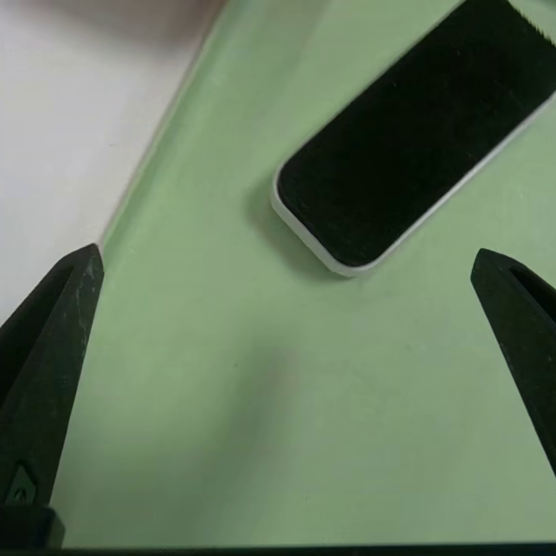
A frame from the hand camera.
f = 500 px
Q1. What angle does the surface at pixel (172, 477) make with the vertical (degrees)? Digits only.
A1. 89

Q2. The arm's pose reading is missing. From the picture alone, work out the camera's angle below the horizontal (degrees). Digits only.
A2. 85

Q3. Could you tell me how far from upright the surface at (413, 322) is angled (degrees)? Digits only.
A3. 90

